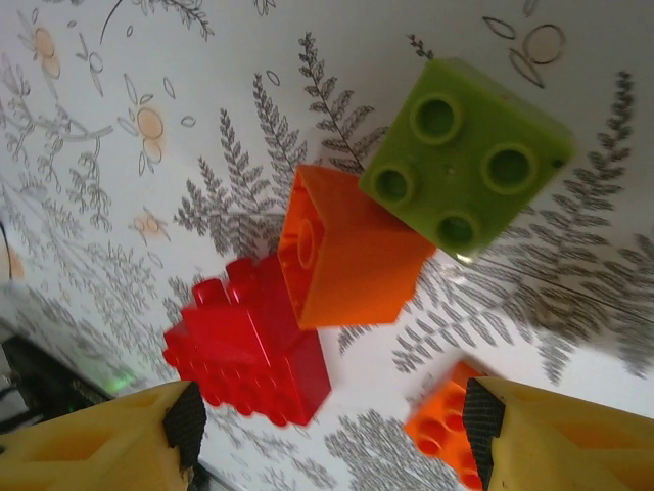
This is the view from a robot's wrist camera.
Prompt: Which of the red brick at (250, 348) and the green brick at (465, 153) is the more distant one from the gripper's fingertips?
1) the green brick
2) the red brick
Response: 1

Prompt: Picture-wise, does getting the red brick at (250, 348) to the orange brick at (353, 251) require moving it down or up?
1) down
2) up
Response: 2

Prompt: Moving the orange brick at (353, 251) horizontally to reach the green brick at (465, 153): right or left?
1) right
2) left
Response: 1

